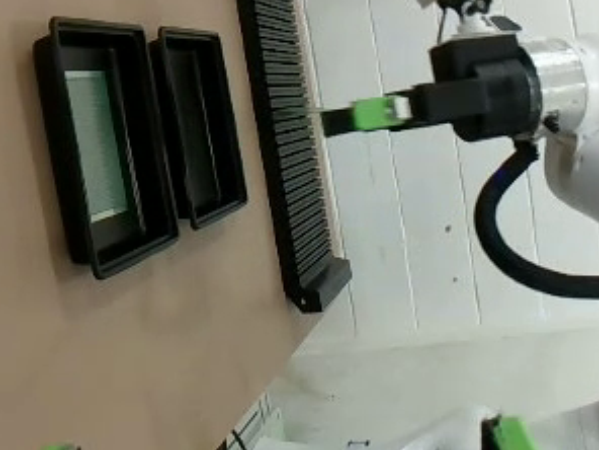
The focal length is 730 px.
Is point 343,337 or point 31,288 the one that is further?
point 343,337

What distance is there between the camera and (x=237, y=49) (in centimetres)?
88.8

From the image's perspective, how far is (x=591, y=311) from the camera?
2.011 meters

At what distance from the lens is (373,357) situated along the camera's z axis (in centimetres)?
216.7

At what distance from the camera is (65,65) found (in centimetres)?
53.7

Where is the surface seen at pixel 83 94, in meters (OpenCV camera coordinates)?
(-0.172, -0.104, 0.560)

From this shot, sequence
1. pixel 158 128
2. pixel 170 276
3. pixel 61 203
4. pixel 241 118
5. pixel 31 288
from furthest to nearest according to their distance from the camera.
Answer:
pixel 241 118
pixel 170 276
pixel 158 128
pixel 61 203
pixel 31 288

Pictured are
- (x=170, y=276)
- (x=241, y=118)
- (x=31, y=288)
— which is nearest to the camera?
(x=31, y=288)

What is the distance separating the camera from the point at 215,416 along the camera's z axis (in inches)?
28.36

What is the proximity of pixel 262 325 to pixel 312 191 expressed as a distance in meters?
0.256

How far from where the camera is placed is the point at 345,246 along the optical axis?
2182 millimetres

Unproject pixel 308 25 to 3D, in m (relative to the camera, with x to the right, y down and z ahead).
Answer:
(0.026, -0.590, 2.116)

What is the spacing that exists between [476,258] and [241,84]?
135.4 cm

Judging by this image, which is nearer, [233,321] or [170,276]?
[170,276]

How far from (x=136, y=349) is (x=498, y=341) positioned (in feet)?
5.352

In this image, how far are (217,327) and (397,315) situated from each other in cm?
147.6

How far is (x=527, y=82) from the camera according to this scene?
1.888 ft

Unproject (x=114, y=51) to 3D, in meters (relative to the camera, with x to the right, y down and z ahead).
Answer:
(-0.157, -0.147, 0.598)

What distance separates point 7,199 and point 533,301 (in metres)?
1.820

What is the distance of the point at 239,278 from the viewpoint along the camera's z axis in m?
0.824

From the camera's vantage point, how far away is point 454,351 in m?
2.088

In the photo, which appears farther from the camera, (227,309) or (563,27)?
(563,27)

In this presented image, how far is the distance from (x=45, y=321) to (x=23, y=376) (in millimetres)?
45
